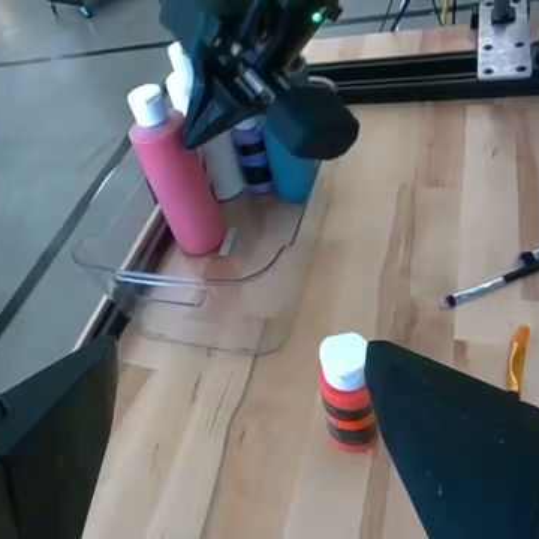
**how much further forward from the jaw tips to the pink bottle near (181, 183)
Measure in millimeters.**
About 325 millimeters.

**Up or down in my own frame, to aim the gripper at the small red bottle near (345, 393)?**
Down.

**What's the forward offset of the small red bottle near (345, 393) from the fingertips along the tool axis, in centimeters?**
About 13.8 centimeters.

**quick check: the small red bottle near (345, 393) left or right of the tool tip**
Right.

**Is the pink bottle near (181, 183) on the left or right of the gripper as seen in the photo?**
Left.

